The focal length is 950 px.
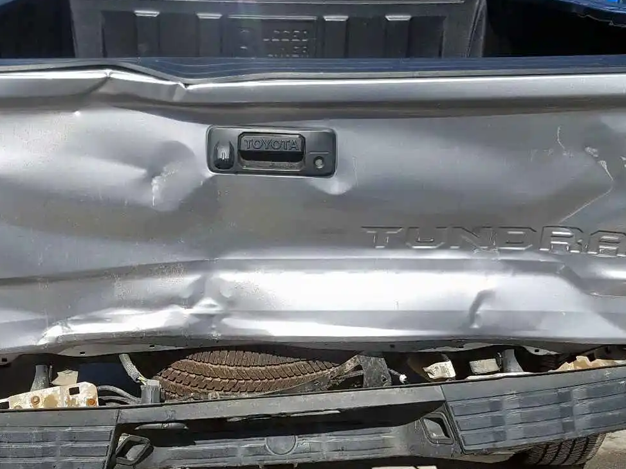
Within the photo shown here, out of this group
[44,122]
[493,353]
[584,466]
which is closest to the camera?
[44,122]

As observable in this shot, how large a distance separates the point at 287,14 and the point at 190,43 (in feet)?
1.57

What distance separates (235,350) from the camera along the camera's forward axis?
2.70 m

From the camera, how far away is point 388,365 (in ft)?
9.90

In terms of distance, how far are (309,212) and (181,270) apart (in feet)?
1.23

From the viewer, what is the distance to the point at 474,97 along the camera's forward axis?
2.40 meters

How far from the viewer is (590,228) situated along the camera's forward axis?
8.33 ft

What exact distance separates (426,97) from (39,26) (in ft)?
7.78

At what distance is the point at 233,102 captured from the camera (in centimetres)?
233

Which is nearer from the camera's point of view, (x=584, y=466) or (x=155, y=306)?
(x=155, y=306)

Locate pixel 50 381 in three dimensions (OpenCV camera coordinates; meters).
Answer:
(-0.79, 0.44, 2.85)

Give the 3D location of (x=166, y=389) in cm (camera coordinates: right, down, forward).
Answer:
(-44, 46, 283)

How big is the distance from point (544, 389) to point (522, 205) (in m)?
0.53

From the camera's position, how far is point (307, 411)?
2589mm

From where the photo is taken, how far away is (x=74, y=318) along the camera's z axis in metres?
2.51

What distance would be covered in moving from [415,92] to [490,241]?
0.46 meters

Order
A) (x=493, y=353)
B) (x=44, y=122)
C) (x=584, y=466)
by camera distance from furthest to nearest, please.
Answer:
(x=584, y=466) → (x=493, y=353) → (x=44, y=122)

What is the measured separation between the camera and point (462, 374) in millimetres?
3118

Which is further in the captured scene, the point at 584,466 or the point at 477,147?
the point at 584,466

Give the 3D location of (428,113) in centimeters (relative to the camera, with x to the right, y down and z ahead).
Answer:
(29, -31, 242)

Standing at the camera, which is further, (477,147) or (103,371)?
(103,371)

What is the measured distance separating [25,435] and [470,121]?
144 centimetres

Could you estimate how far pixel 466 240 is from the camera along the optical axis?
2.54 metres
